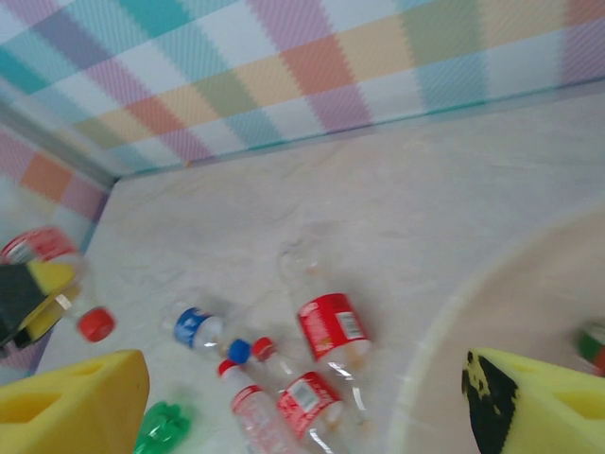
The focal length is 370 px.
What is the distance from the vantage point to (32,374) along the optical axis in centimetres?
77.5

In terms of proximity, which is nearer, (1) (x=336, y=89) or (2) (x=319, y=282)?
(2) (x=319, y=282)

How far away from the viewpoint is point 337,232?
0.553m

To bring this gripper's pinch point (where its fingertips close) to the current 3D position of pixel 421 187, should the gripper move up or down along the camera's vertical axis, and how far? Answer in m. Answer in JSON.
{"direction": "up", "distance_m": 0.092}

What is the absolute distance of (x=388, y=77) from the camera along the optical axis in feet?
1.783

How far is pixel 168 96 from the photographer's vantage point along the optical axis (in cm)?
65.5

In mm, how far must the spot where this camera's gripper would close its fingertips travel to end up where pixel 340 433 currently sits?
355

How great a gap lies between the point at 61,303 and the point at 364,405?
327 mm

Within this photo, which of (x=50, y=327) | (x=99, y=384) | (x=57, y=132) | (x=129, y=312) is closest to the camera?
(x=99, y=384)

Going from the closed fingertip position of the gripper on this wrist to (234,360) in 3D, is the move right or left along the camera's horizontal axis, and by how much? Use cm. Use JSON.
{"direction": "left", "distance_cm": 8.7}

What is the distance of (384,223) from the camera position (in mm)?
525

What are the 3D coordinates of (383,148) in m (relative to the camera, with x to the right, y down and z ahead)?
(0.134, -0.126, 0.584)

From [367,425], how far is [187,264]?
0.412 metres

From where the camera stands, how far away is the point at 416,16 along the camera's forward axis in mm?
456

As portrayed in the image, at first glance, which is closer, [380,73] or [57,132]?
[380,73]

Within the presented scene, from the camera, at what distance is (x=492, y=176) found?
0.483 metres

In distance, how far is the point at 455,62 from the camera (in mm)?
505

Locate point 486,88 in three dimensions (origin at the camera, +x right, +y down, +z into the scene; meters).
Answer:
(0.272, -0.202, 0.532)

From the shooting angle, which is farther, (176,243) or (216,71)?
(176,243)

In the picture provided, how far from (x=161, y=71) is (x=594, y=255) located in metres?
0.649

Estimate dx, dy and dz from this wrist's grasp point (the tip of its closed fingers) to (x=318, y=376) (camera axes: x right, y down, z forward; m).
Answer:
(0.022, 0.136, 0.335)

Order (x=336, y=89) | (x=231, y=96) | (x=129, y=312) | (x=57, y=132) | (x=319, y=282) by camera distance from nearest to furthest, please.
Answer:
(x=319, y=282) → (x=336, y=89) → (x=231, y=96) → (x=129, y=312) → (x=57, y=132)

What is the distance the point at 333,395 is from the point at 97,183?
0.809 m

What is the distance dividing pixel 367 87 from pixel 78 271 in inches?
18.17

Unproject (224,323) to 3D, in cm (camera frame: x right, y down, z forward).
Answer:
(-11.4, 14.6, 57.3)

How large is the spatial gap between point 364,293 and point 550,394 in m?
0.431

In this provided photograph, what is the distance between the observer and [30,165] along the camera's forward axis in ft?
2.626
